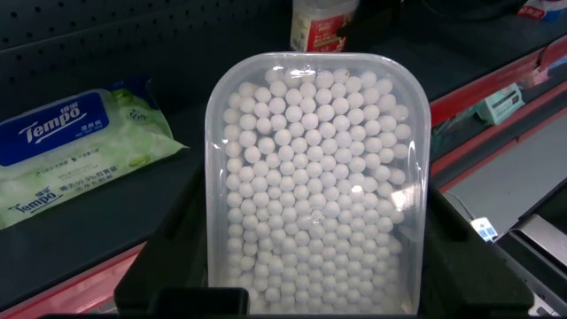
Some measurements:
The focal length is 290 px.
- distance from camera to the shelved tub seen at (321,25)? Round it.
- roughly 0.39 m
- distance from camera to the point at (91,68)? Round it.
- roughly 0.41 m
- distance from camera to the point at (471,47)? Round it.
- roughly 0.49 m
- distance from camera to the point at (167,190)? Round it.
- roughly 0.31 m
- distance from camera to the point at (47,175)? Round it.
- roughly 0.26 m
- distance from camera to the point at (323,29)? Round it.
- roughly 0.40 m
